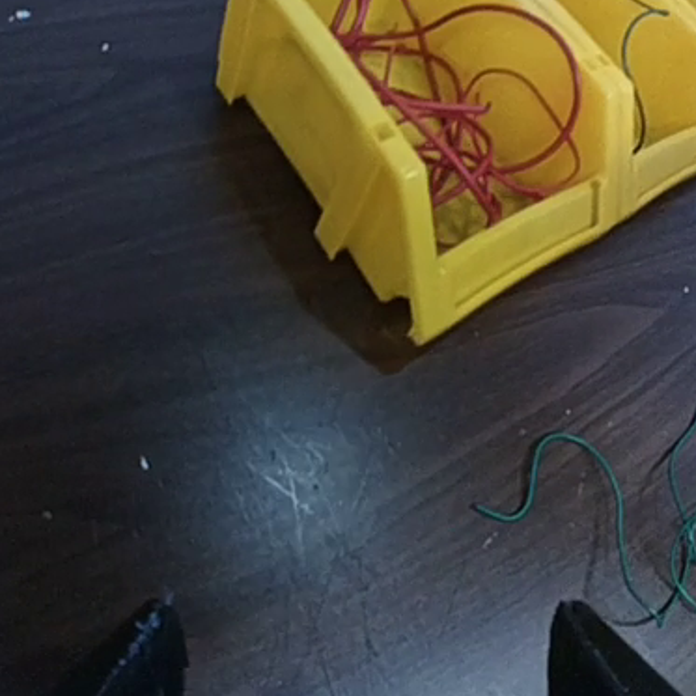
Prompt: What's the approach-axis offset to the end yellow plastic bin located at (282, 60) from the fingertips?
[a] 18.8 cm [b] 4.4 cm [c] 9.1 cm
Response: a

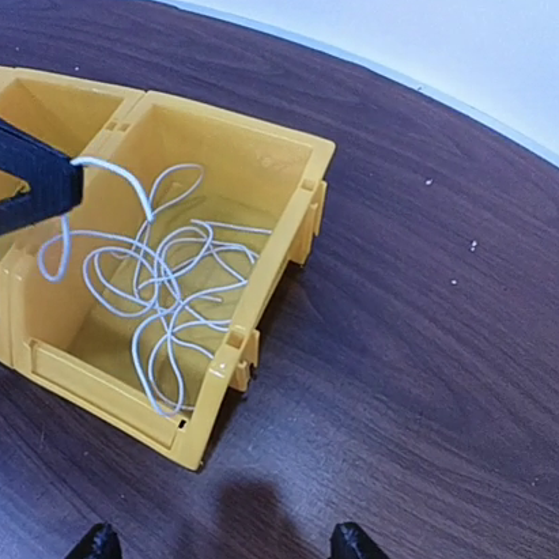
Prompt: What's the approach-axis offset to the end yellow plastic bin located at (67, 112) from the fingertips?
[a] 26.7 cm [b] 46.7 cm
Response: a

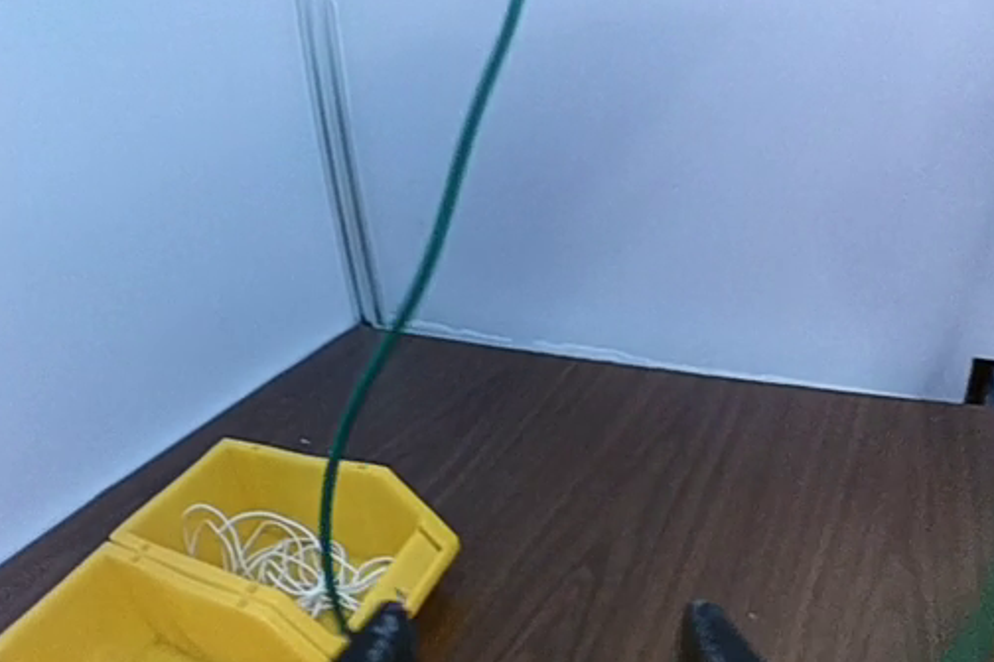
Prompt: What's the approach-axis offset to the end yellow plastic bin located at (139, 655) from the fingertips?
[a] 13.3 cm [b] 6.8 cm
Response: a

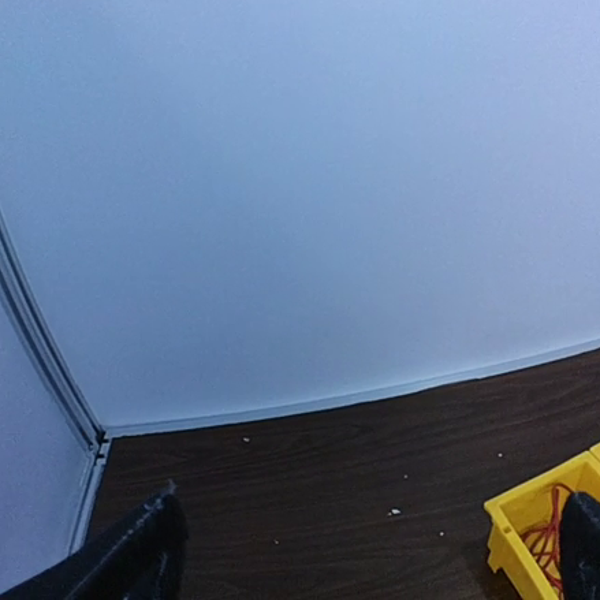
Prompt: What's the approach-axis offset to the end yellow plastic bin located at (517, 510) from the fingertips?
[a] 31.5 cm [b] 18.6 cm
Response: b

